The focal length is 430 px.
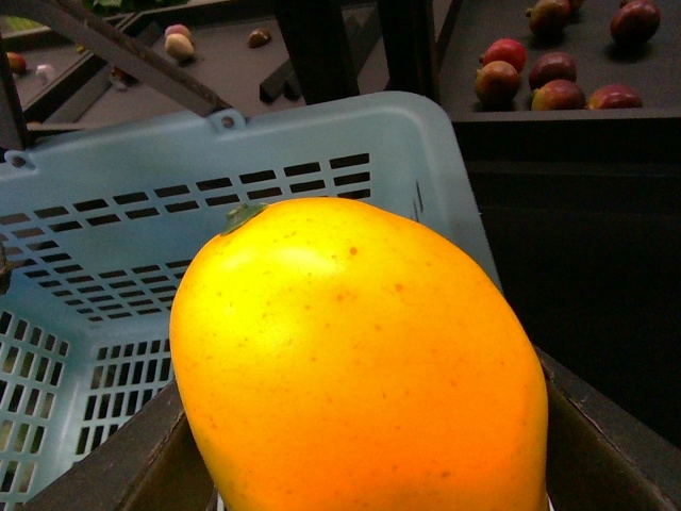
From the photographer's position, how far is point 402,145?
252 millimetres

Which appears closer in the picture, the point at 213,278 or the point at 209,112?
the point at 213,278

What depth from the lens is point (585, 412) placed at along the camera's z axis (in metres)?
0.072

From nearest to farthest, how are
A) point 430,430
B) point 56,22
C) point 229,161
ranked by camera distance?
point 430,430
point 56,22
point 229,161

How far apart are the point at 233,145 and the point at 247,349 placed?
0.703 ft

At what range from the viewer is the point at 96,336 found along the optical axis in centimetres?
40.3

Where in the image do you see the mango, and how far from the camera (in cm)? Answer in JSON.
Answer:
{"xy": [351, 363], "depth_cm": 6.1}

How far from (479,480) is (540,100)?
0.817 m

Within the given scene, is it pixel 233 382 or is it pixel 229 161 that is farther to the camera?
pixel 229 161

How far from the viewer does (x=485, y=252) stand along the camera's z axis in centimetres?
18.0

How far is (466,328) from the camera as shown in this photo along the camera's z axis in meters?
0.066

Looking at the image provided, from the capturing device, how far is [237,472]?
6.3cm

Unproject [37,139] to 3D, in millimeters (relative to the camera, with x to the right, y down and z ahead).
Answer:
(-186, -74, 257)

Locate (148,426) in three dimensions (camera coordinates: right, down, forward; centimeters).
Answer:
(-3.1, 2.7, 6.8)

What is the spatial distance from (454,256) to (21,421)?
0.388 meters

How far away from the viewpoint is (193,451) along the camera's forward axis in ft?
0.240

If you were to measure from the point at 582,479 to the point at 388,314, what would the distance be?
4.7cm

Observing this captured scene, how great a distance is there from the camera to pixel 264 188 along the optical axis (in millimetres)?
280
